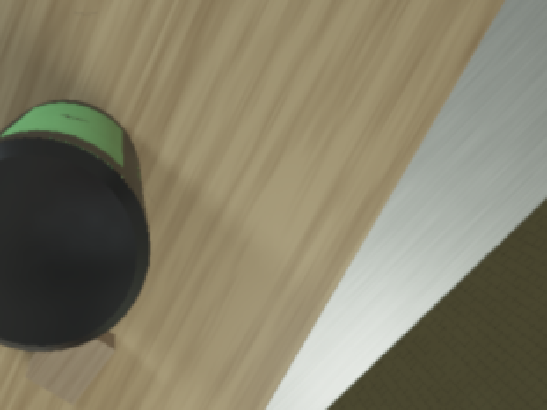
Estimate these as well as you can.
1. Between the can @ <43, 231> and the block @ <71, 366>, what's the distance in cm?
Straight-line distance, the can @ <43, 231> to the block @ <71, 366>: 14.4 centimetres.
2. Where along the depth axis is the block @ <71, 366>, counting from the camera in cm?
Relative to the camera, the block @ <71, 366> sits at a depth of 29.9 centimetres.
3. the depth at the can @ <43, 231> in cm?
The can @ <43, 231> has a depth from the camera of 17.7 centimetres.
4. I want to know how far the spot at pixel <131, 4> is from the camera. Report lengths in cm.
From the lens, the spot at pixel <131, 4> is about 28.3 centimetres away.
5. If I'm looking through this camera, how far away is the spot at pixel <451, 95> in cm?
From the viewpoint of this photo, the spot at pixel <451, 95> is 32.6 centimetres away.
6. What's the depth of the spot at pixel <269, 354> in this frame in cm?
The spot at pixel <269, 354> lies at roughly 33.9 centimetres from the camera.
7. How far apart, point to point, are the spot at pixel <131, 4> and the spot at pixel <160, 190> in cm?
Taking depth into account, the spot at pixel <131, 4> and the spot at pixel <160, 190> are 8.2 centimetres apart.
